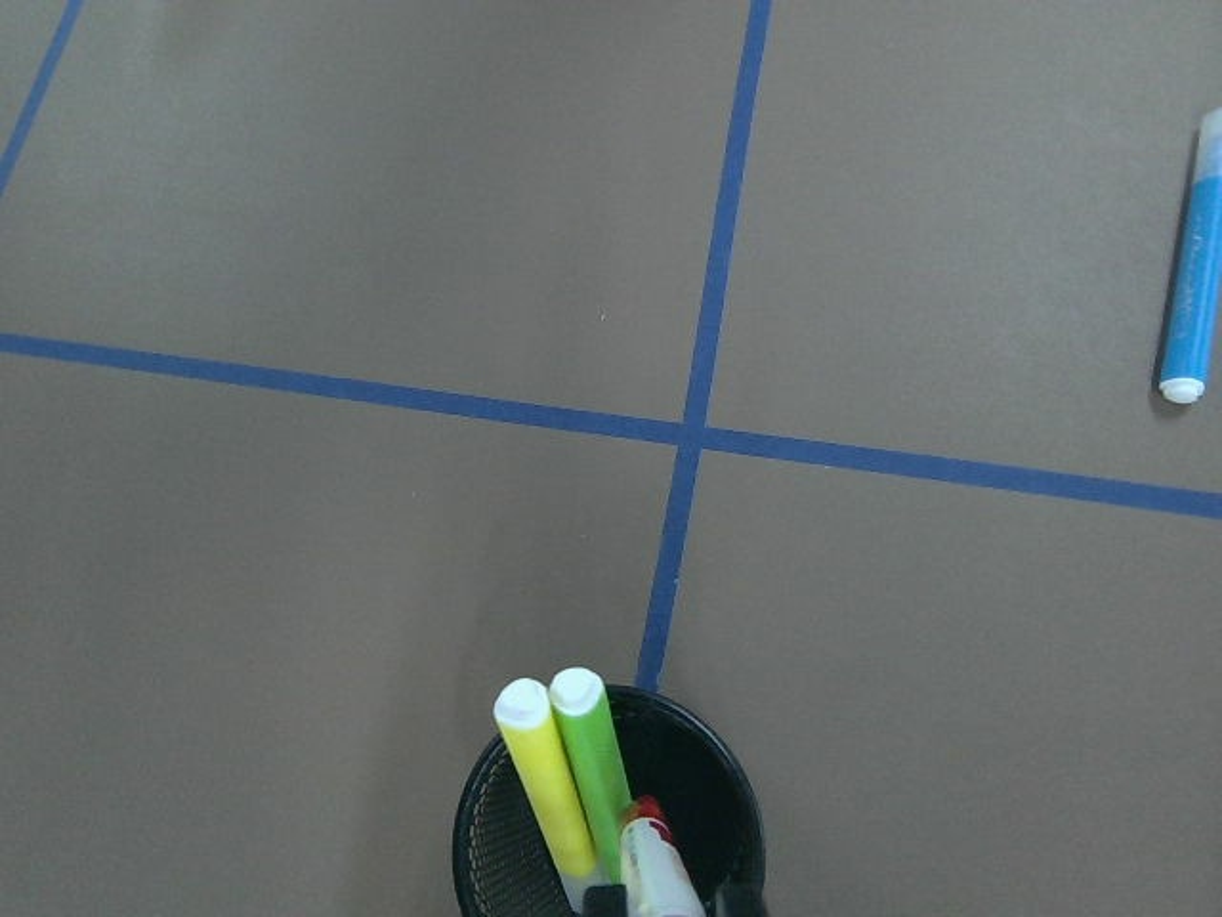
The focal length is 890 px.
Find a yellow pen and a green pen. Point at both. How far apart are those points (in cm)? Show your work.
Yellow pen: at (524, 707), depth ≈ 24.6 cm
Green pen: at (579, 692), depth ≈ 24.7 cm
Gap across the image ≈ 1.6 cm
Depth gap = 24.7 - 24.6 = 0.1 cm
Total distance = √(gap across the image² + depth gap²) = √(1.6² + 0.1²) = 1.6 cm
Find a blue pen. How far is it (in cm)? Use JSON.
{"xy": [1194, 304], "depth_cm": 36.1}
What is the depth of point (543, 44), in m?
0.465
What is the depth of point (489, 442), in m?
0.405
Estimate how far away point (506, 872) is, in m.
0.290
